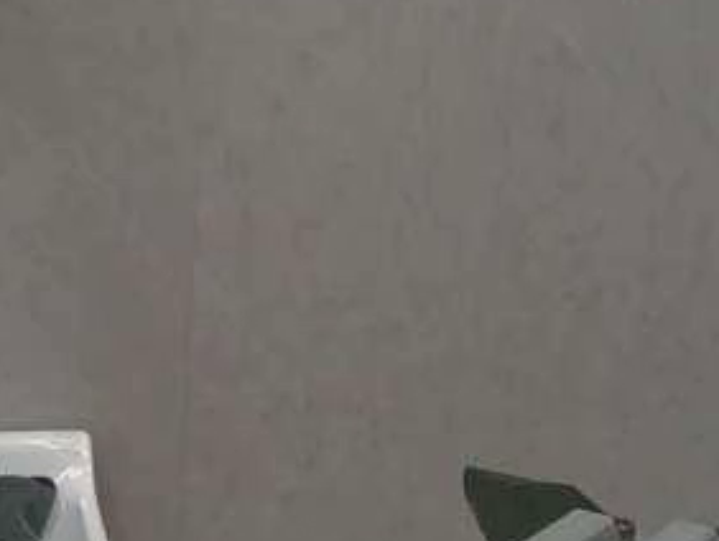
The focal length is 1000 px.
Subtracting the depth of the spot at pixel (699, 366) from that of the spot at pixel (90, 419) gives -17.0cm.
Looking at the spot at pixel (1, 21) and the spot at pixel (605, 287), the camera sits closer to the spot at pixel (1, 21).
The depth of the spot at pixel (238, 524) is 80.1cm.
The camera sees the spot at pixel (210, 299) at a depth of 75.6cm.
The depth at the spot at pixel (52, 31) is 67.3cm.
